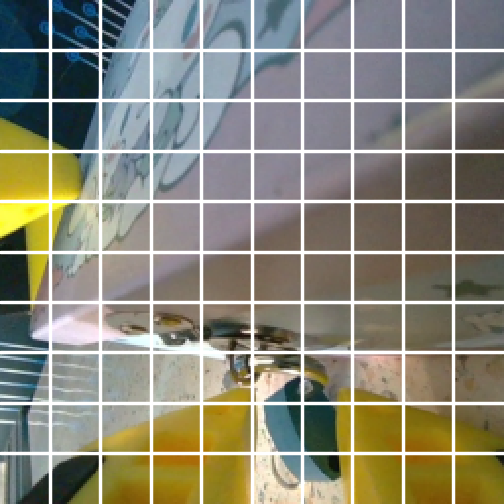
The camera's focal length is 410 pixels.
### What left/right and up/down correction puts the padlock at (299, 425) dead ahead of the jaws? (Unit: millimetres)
1 to the right, then 10 down

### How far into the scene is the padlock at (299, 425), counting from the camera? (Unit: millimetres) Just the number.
101

